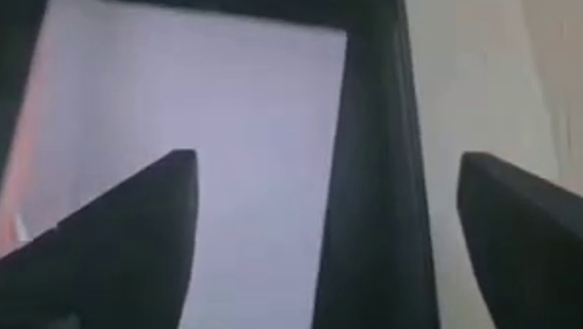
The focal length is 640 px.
(1) The spot at 194,10 further away than the spot at 556,247?
Solution: yes
(2) Depth to the spot at 503,181, please.
Solution: 9.3 cm
(3) Less than 26 cm from the camera: is that where the spot at 568,36 is?
Solution: yes
(4) Distance from camera to the spot at 470,112: does it exceed 7 cm?
Solution: yes
(5) the camera and the spot at 499,63 more than 6 cm apart?
Solution: yes
